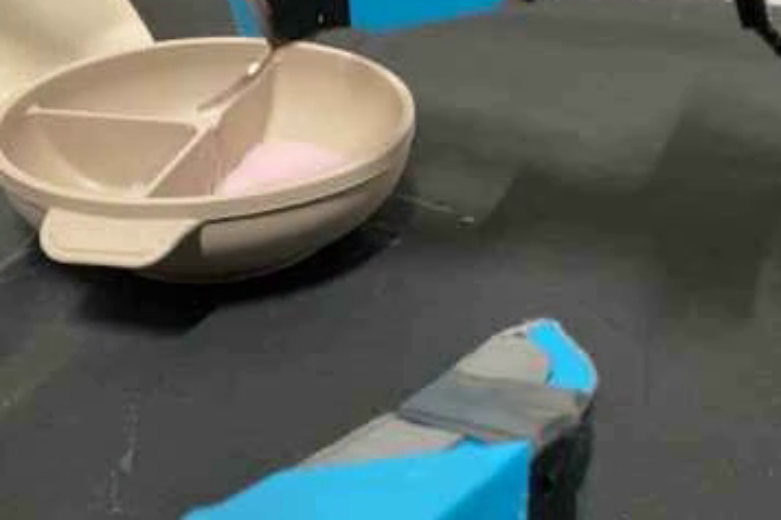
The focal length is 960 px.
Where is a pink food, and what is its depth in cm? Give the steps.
Location: (273, 165)
Opposite edges: (229, 174), (332, 151)
Apparent size = √((332 − 229)² + (174 − 151)²) = 106 px
True size ≈ 5.0 cm
Distance = focal length × true size ÷ apparent size = 960 × 5.0 ÷ 106 = 45.3 cm
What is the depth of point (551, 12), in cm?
60.7
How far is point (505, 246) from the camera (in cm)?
39.4
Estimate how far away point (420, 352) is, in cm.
34.0
